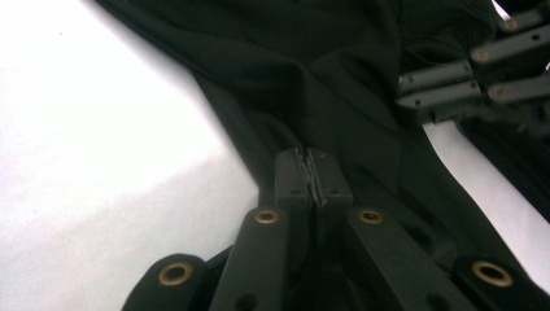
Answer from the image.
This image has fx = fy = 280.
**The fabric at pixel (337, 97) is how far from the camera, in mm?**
151 millimetres.

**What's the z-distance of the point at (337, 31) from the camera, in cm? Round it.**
17 centimetres.

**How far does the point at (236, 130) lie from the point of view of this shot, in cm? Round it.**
10 centimetres.

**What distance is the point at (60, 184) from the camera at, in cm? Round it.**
9 centimetres.

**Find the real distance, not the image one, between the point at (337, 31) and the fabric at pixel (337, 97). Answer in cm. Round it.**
5 centimetres.

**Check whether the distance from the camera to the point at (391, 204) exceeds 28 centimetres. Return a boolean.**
False

